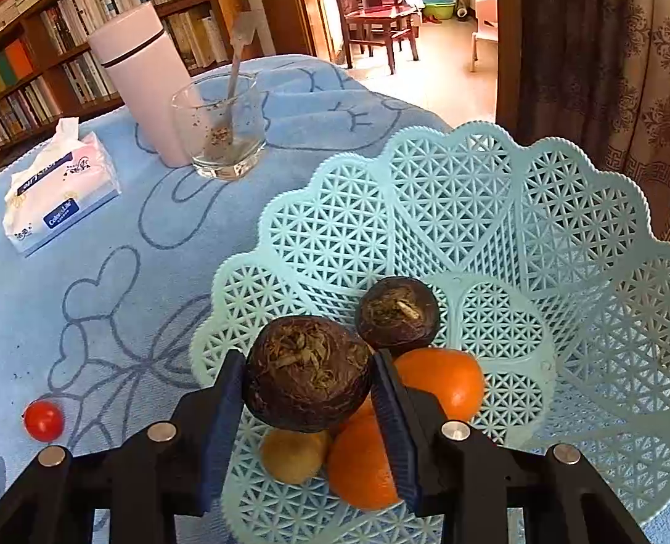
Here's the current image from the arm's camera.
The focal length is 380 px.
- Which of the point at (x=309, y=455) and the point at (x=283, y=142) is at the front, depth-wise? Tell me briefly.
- Should be the point at (x=309, y=455).
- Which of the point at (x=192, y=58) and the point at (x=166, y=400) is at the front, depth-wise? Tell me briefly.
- Should be the point at (x=166, y=400).
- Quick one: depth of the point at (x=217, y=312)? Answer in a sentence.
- I'd say 17.1 centimeters.
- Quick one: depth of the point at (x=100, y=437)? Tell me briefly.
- Close to 17.4 centimeters.
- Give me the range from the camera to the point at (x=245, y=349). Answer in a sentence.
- The point at (x=245, y=349) sits about 17.4 centimeters away.
